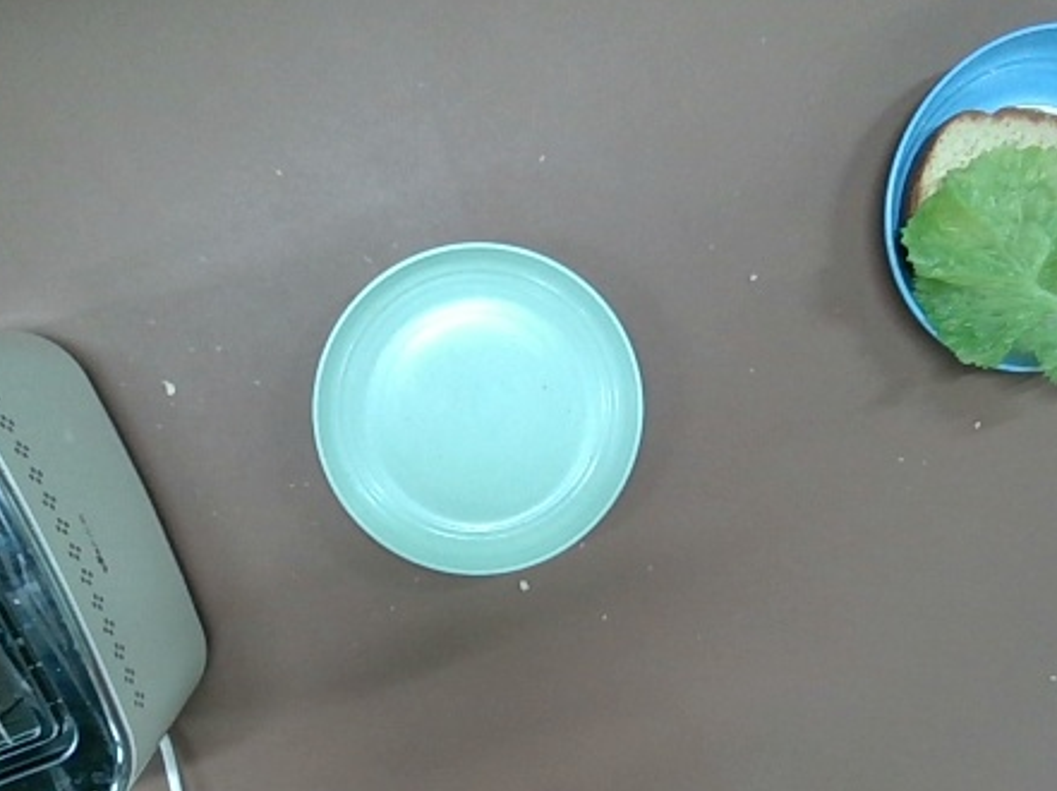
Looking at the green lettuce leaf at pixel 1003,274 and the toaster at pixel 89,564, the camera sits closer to the toaster.
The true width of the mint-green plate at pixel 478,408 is 20.0 cm.
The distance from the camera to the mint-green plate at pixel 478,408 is 57.6 cm.
